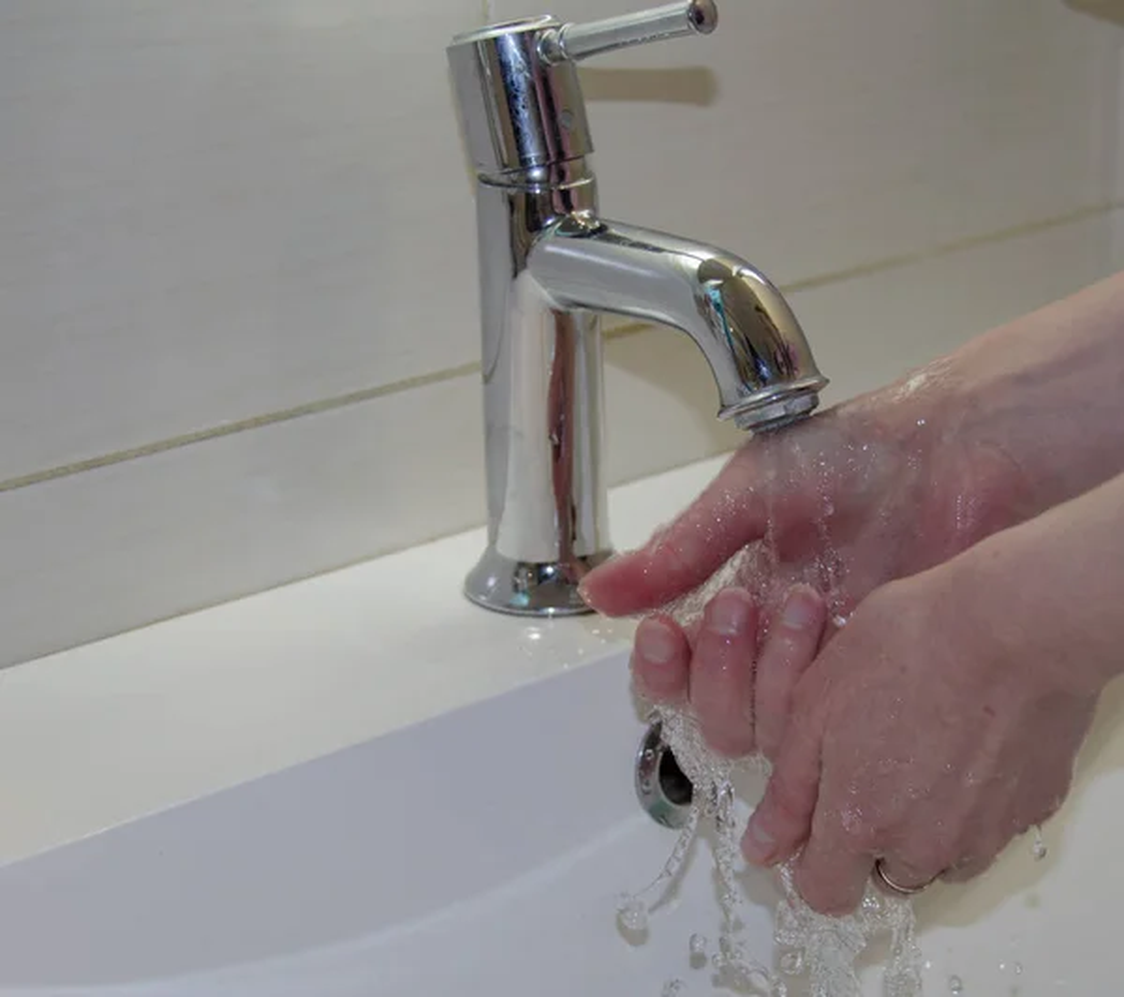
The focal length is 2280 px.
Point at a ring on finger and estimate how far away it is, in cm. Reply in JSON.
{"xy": [898, 885], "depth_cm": 74.0}
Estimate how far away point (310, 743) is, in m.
0.752
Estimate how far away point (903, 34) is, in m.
0.978
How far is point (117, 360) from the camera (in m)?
0.796
